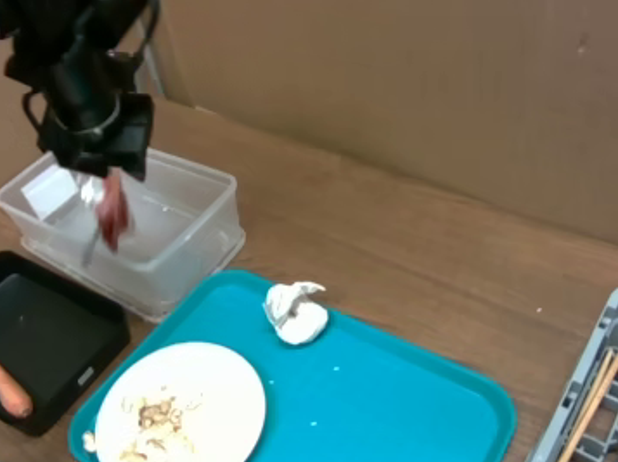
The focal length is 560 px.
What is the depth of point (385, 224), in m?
0.787
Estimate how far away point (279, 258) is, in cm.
77.3
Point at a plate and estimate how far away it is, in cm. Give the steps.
Location: (184, 407)
Edge pixels: (97, 422), (263, 422)
Size in the image = 263 − 97 = 166 px
Real size ≈ 18.7 cm
Distance from the camera = focal length × real size / size in the image = 560 × 18.7 / 166 = 63.1 cm
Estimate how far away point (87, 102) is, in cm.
45.0
